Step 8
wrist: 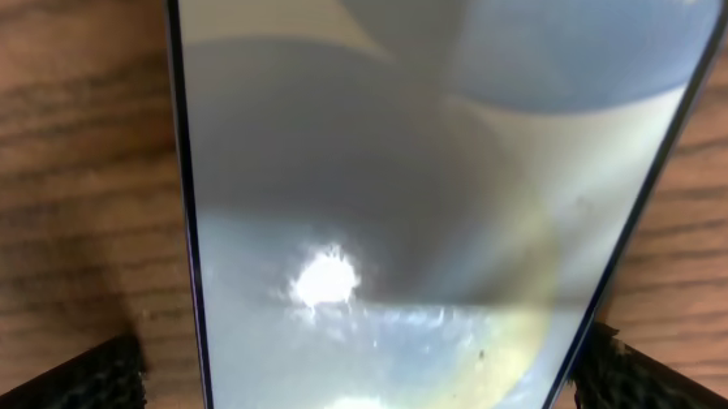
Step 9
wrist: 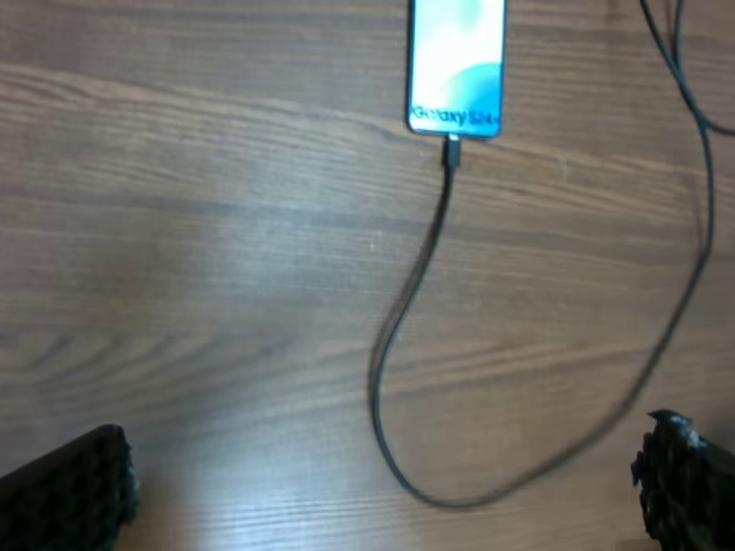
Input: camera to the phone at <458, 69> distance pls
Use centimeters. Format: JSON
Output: {"value_cm": 36.9}
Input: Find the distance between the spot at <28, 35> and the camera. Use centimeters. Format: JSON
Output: {"value_cm": 29.7}
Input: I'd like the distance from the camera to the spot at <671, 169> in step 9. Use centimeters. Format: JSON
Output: {"value_cm": 44.4}
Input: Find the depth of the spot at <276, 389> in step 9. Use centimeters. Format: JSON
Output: {"value_cm": 35.6}
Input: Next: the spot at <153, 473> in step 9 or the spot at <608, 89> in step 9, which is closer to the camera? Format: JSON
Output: {"value": "spot at <153, 473> in step 9"}
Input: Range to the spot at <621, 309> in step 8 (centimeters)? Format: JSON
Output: {"value_cm": 9.2}
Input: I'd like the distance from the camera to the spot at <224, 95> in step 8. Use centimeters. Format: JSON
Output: {"value_cm": 6.1}
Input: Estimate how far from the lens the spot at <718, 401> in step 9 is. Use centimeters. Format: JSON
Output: {"value_cm": 48.1}
